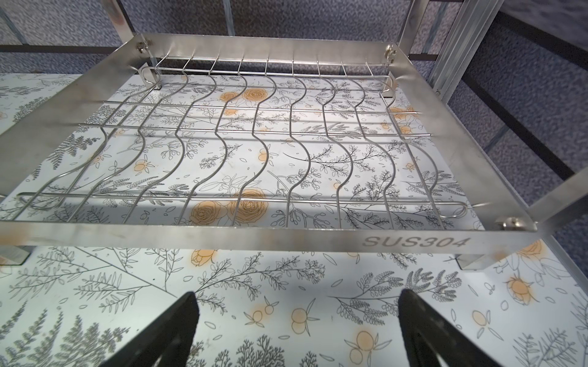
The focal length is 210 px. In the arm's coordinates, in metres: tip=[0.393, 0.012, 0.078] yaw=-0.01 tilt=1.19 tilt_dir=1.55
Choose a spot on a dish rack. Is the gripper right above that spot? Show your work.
Dish rack: pixel (417, 241)
Going straight down, the gripper lands at: (296, 329)
Error right in the picture ≈ 0.079 m
Error up in the picture ≈ 0.039 m
Picture right, in the arm's axes = (cos(yaw), sin(yaw)) = (cos(-0.01), sin(-0.01)) = (1.000, -0.010)
Picture up, in the arm's axes = (-sin(yaw), cos(yaw)) = (0.010, 1.000)
Move = error right * picture right + error up * picture up = 0.079 * (1.000, -0.010) + 0.039 * (0.010, 1.000) = (0.079, 0.038) m
Target = tip + move = (0.393, 0.012) + (0.079, 0.038) = (0.472, 0.050) m
Distance to move = sqrt(0.079^2 + 0.038^2) = 0.088 m
Lined up (within 0.02 m)? 0.088 >= 0.02, so no
